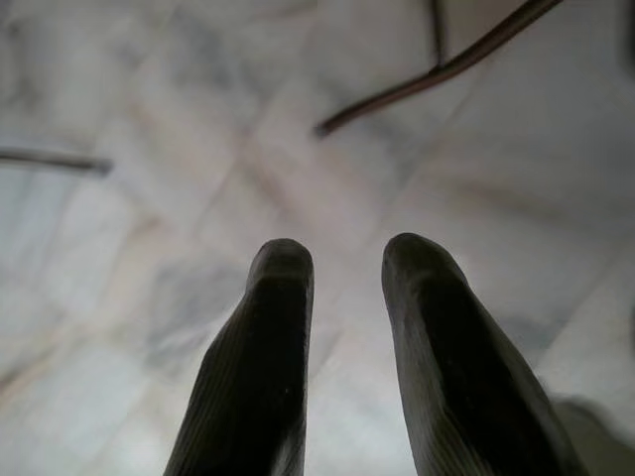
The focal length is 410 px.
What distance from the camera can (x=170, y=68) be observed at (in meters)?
0.76

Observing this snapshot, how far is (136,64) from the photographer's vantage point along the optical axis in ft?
2.54

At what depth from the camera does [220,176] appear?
2.320ft

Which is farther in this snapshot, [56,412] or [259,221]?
[56,412]

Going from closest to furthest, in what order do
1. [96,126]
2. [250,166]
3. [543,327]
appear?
[543,327] → [250,166] → [96,126]

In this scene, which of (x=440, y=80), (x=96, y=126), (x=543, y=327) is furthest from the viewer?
(x=96, y=126)

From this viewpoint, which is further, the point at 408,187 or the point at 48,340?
the point at 48,340

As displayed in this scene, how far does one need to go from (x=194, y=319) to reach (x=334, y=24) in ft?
1.89

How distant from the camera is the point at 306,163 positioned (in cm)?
66.5

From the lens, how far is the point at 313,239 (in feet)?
2.12

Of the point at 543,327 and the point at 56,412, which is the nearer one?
the point at 543,327

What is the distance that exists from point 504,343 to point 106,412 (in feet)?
2.77

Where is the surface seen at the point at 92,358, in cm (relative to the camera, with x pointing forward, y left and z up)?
(74.2, 41.7, -22.6)

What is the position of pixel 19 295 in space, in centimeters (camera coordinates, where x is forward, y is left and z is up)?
(77.9, 58.0, -11.4)

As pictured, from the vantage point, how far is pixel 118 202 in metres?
0.75

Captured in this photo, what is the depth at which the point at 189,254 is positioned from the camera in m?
0.70

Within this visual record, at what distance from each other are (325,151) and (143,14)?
46.9cm

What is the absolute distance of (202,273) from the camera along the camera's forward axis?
688 millimetres

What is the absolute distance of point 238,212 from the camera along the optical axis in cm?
68.2

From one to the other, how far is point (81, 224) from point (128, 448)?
16.57 inches

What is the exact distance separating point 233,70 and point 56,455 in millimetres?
791

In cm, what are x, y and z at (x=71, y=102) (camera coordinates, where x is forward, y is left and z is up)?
(79.2, 48.6, 26.4)

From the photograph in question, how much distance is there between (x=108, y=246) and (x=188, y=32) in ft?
1.41
